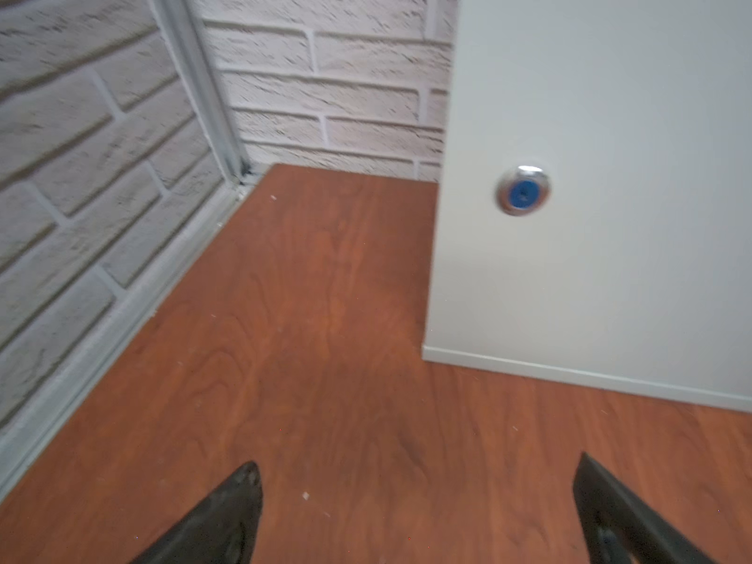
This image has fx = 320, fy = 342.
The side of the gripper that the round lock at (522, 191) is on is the right.
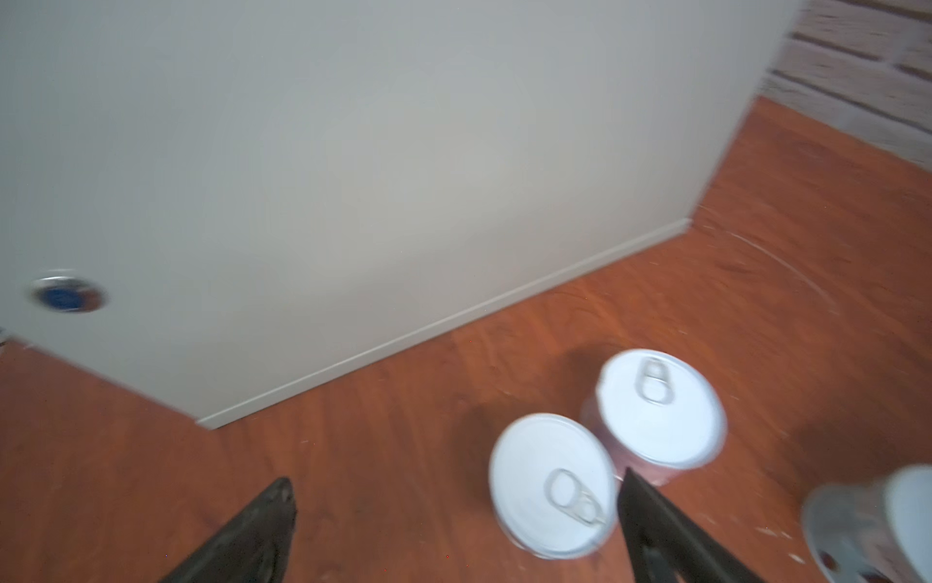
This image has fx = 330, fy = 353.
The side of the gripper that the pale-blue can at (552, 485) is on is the right.
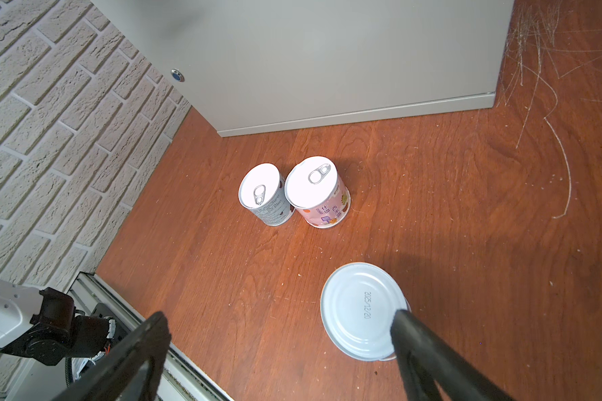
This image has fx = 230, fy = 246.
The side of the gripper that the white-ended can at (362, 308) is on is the right.
